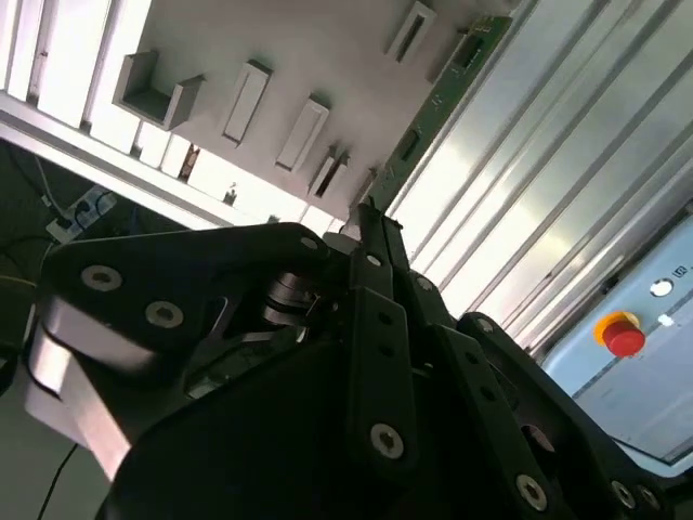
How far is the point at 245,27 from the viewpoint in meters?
0.283

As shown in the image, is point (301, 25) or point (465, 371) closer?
point (465, 371)

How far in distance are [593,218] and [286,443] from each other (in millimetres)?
365

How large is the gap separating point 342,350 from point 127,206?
1.314 m

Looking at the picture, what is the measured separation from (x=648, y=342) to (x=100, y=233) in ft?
4.397

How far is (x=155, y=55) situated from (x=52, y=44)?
0.078 meters

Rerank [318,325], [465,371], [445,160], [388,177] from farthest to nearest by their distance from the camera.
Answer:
[445,160]
[388,177]
[318,325]
[465,371]

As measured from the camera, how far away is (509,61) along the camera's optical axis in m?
0.298

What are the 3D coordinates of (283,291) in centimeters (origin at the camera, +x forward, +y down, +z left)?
(11.3, 0.9, 1.6)

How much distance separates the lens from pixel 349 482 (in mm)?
62

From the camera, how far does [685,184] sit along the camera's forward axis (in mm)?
338

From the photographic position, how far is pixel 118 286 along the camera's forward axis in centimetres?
7.5

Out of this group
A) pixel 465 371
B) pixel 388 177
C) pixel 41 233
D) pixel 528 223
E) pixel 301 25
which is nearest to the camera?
pixel 465 371

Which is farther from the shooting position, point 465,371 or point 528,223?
point 528,223

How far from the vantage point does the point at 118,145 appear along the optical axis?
0.332 m

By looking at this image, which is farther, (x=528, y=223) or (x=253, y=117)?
(x=528, y=223)

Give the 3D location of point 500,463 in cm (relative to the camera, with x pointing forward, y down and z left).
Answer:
(6.9, 3.3, -2.5)

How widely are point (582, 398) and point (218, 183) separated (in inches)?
15.31

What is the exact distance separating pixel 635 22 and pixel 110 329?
0.359 meters

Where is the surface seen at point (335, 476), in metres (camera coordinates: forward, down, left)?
(0.064, 0.033, 0.001)

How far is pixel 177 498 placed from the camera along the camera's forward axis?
0.171 feet

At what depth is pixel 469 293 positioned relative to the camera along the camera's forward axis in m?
0.393

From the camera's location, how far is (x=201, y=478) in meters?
0.056
